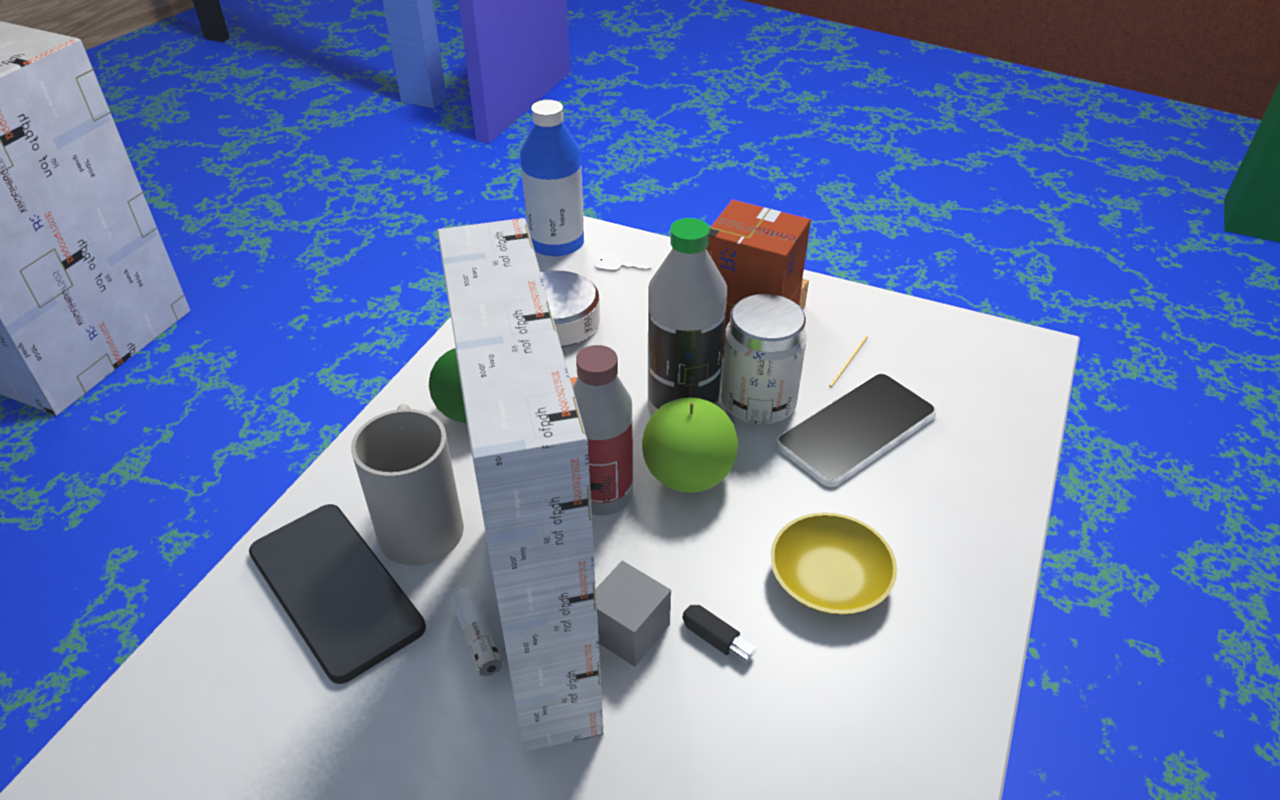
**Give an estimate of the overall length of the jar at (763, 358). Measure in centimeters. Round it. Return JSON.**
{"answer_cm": 11}

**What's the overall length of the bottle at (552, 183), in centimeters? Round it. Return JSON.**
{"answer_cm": 16}

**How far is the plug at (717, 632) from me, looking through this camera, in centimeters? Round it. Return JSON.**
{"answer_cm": 67}

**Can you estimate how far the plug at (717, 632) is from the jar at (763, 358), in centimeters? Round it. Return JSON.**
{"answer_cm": 23}

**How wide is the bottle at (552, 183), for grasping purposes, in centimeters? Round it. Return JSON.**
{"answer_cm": 6}

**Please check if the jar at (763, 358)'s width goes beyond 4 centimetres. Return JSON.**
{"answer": true}

